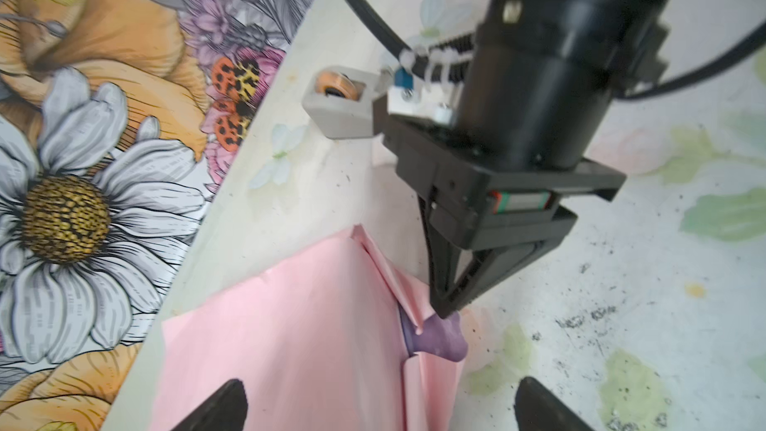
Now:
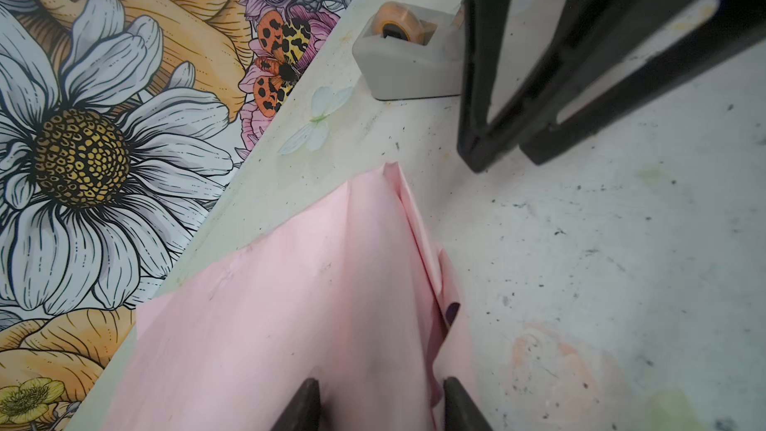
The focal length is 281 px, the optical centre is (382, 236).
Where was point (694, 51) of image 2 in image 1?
moved
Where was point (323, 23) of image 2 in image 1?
[270, 59]
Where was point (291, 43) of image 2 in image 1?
[243, 82]
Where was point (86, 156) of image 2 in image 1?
[69, 216]
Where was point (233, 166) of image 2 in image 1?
[204, 200]
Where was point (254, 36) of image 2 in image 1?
[209, 83]
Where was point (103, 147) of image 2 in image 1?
[84, 205]
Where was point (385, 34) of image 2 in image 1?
[326, 93]
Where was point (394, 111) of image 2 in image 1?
[342, 148]
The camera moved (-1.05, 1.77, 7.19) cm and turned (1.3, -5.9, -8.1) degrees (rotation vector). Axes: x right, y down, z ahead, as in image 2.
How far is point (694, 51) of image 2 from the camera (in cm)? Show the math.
Same point in image 1: it moved, so can't triangulate
Depth ≈ 7.7 cm
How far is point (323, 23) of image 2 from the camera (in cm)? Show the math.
Same point in image 1: (270, 59)
Lens distortion: small, but non-square pixels can throw off triangulation
Depth ≈ 47.2 cm
